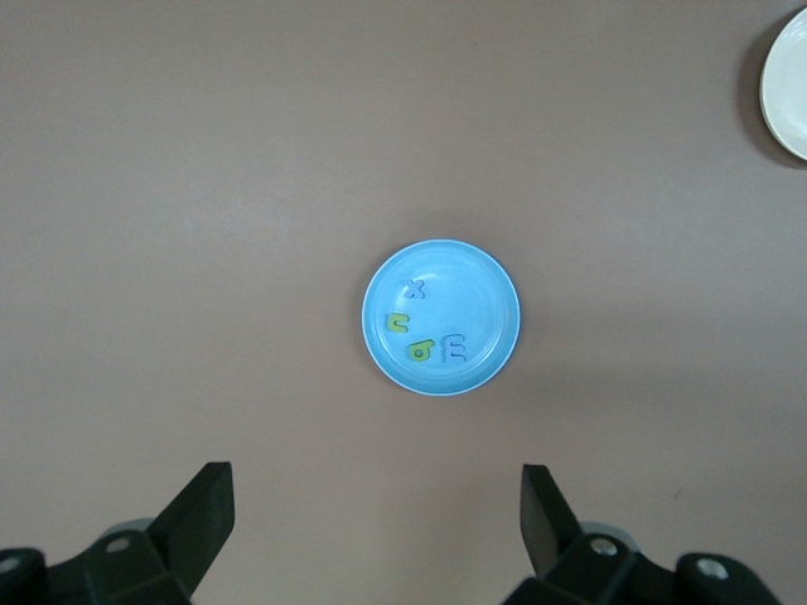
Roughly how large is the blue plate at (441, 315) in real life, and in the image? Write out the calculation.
True span ≈ 19.9 cm
Opposite edges: (362, 317), (518, 317)
Apparent span = 518 − 362 = 156 px
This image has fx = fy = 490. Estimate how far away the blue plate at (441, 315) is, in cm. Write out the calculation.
Depth = focal length × true span / apparent span = 490 × 19.9 / 156 = 62.5 cm
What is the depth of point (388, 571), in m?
0.682
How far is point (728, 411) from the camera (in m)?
0.658
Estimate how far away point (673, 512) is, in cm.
67.2
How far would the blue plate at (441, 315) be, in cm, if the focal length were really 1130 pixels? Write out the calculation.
Depth = focal length × true span / apparent span = 1130 × 19.9 / 156 = 144.1 cm
